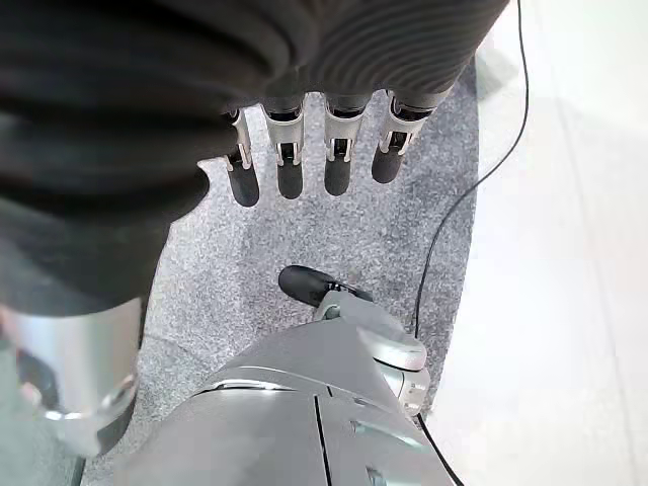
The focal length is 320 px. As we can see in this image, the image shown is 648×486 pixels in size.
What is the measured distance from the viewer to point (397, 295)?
2.100 ft

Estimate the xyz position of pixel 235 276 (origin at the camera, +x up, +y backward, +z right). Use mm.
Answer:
(-35, -656, -152)

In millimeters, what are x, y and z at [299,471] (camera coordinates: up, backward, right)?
(-67, -102, -3)

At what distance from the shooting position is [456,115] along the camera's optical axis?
0.694 m

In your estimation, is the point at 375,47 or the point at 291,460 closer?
the point at 375,47

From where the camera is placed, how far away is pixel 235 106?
61mm

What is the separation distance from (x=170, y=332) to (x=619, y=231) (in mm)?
928

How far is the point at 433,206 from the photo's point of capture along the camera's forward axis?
2.170ft

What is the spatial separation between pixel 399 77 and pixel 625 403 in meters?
0.842

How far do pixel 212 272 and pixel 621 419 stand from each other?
85.1 cm

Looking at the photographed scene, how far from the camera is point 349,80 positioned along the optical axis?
3.74 inches

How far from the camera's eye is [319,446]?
117 mm

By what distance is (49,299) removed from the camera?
5.0 centimetres

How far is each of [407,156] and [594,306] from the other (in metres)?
0.469

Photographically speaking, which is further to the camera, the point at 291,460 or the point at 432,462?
the point at 432,462

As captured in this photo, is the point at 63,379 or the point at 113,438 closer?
the point at 63,379

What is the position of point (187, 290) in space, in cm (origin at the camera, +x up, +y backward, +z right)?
(-6.2, -65.6, -24.9)

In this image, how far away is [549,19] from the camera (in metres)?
0.735

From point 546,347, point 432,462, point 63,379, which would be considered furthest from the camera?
point 546,347

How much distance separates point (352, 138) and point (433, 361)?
57.1 centimetres

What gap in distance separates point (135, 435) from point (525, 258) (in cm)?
83.7

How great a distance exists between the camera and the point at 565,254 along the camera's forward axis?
25.43 inches

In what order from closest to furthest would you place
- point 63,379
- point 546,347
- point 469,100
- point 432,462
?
1. point 63,379
2. point 432,462
3. point 546,347
4. point 469,100
